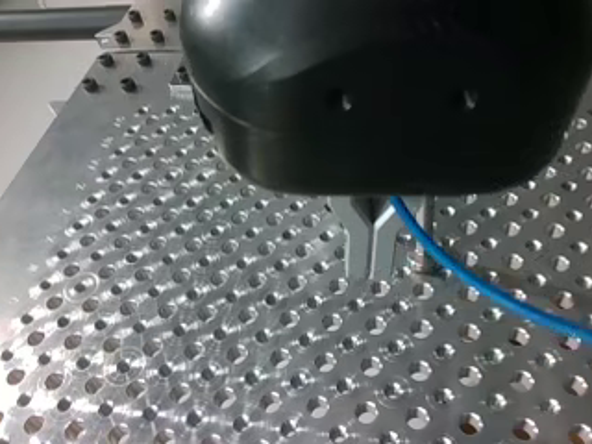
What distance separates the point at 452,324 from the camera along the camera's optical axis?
24.3cm

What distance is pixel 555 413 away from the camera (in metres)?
0.21

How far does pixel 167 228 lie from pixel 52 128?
0.14 meters

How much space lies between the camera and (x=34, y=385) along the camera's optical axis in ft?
0.85

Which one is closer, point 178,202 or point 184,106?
point 178,202

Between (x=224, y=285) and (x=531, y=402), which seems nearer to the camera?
(x=531, y=402)

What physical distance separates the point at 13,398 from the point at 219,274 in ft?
0.34

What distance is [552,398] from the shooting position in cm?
21.5

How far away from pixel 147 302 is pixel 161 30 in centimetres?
25.3

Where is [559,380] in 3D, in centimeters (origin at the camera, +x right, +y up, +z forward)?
(10.5, -6.3, 21.9)

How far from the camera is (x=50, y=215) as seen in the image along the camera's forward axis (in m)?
0.33

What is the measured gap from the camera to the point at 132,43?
444mm

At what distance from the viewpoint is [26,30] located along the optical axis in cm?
56.7

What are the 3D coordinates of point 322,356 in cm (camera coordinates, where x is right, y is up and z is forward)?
(1.2, -5.9, 24.4)

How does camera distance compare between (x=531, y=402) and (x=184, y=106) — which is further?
(x=184, y=106)

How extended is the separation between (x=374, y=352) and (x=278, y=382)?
4.3 centimetres

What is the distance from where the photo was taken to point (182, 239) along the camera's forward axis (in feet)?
0.99
